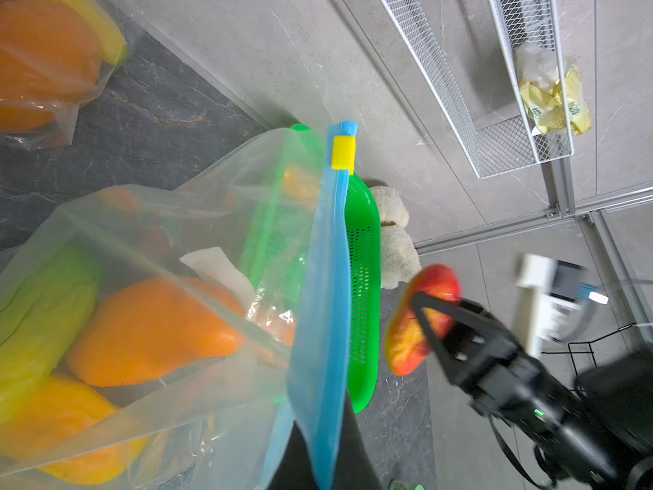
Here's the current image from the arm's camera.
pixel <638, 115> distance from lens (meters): 0.488
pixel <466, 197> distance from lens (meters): 0.732
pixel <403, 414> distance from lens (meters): 0.650
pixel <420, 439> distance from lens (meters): 0.684
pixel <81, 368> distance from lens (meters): 0.216
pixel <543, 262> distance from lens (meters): 0.240
